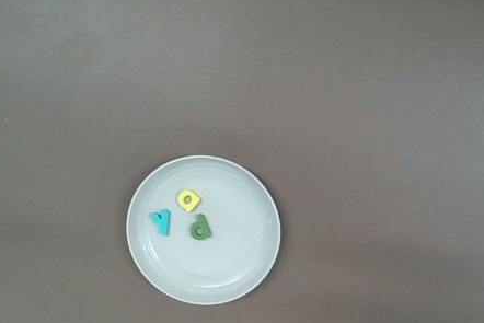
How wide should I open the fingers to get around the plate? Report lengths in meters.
about 0.199 meters
